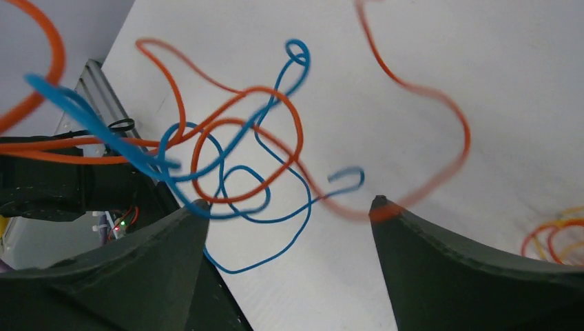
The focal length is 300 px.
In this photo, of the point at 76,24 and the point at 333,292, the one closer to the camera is the point at 333,292.
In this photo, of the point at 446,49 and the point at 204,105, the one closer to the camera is the point at 446,49.
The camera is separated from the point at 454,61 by 21.3 centimeters.
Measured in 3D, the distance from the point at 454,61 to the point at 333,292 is 19.8 centimeters.
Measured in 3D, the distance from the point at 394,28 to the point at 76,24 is 55.3 centimeters.
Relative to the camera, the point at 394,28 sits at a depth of 24.0 centimeters.
